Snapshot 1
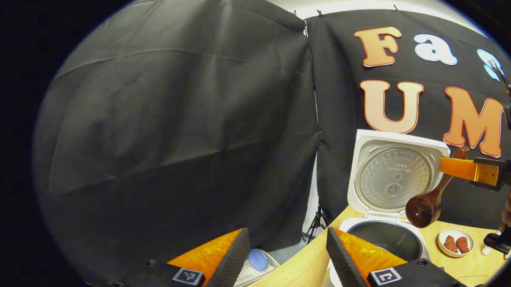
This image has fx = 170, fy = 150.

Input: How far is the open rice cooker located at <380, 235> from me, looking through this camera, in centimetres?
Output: 30.6
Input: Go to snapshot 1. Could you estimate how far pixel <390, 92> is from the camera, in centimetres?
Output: 62.2
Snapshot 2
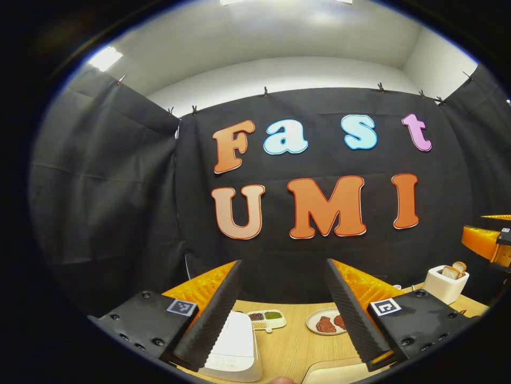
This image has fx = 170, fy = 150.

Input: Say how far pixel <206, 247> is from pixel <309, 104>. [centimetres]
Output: 115.8
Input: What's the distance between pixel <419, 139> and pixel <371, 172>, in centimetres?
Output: 43.4
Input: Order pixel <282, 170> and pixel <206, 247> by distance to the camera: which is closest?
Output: pixel <282, 170>
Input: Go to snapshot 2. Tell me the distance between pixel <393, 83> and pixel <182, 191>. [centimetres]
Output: 176.1
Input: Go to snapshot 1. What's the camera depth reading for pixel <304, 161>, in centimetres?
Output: 94.4
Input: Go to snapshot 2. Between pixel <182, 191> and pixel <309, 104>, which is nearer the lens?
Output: pixel <309, 104>
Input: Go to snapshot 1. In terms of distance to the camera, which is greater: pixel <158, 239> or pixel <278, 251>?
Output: pixel <278, 251>
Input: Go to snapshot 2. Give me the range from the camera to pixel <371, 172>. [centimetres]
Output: 66.2
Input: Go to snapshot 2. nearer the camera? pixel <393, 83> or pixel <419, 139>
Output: pixel <419, 139>
